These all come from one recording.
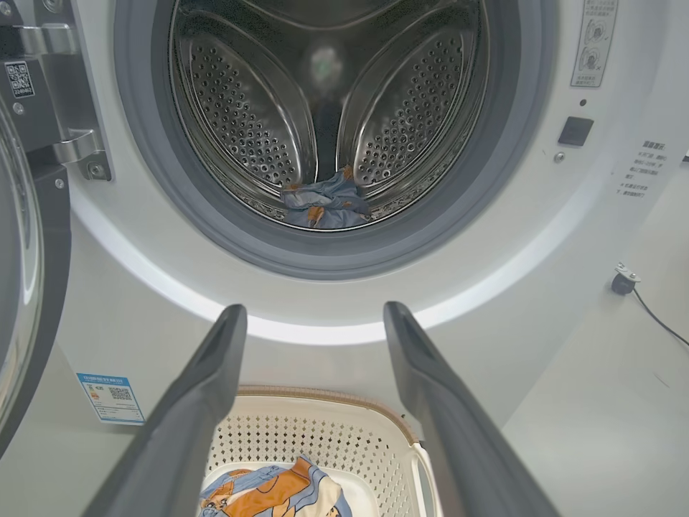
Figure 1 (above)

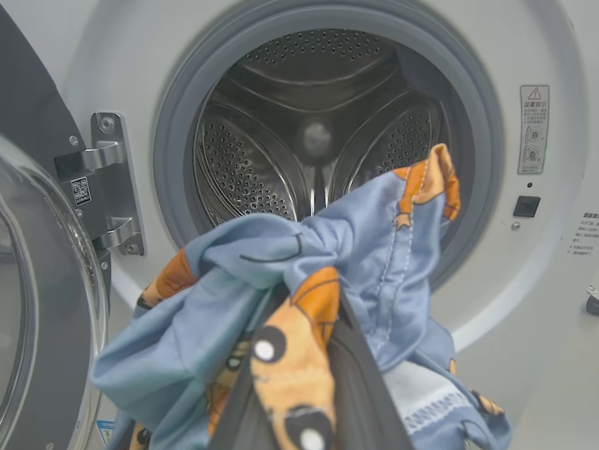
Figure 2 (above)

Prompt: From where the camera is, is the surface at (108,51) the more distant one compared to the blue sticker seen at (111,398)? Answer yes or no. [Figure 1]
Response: No

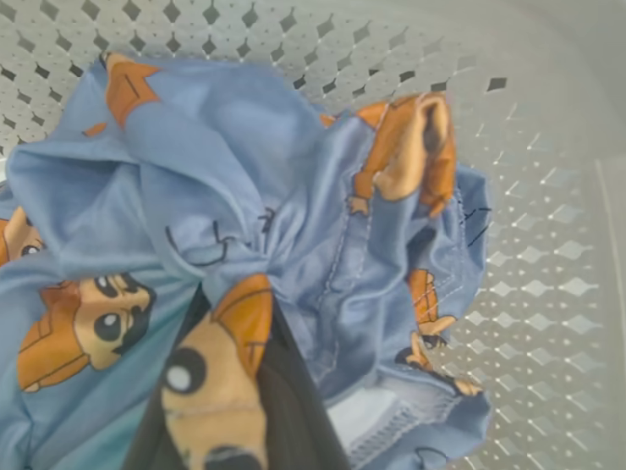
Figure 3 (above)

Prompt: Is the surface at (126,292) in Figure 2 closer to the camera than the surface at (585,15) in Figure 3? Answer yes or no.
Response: No

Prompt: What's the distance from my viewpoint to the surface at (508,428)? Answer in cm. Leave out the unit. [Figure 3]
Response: 18.8

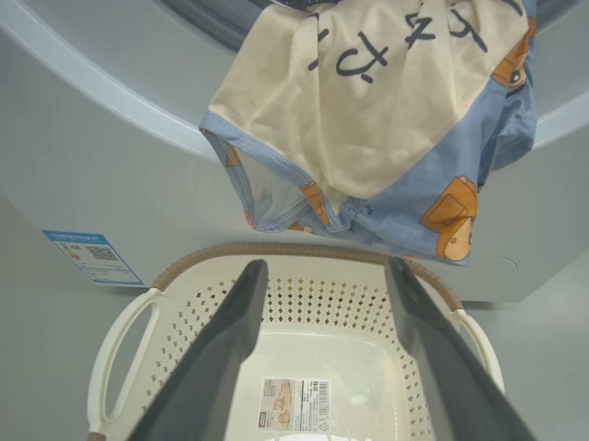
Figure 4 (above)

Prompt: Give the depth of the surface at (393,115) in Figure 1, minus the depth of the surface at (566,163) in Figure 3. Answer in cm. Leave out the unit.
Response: 42.3

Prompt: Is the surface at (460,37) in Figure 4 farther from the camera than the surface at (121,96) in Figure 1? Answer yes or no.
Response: No

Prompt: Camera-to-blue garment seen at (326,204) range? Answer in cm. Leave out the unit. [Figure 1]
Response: 47.8

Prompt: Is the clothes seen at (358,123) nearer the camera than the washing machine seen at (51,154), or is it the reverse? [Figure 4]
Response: clothes

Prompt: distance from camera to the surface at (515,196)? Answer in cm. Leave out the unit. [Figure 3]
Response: 18.1

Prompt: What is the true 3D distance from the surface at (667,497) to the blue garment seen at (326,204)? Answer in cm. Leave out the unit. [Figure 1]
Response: 79.3

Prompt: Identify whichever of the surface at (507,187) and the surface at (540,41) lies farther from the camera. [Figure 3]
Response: surface at (507,187)

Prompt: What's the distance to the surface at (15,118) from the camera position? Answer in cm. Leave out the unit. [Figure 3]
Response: 15.6

